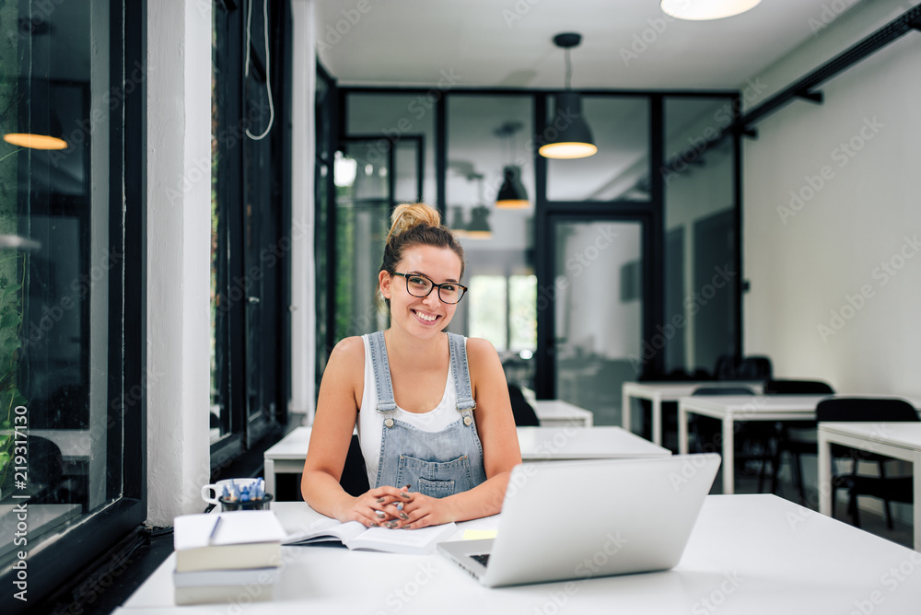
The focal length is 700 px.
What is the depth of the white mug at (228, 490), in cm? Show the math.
Opposite edges: (200, 493), (264, 487)
True size ≈ 10.9 cm
Size in pixels = sqrt((264 - 200)^2 + (493 - 487)^2) = 64 px
Depth = focal length * true size / size in pixels = 700 * 10.9 / 64 = 119.2 cm
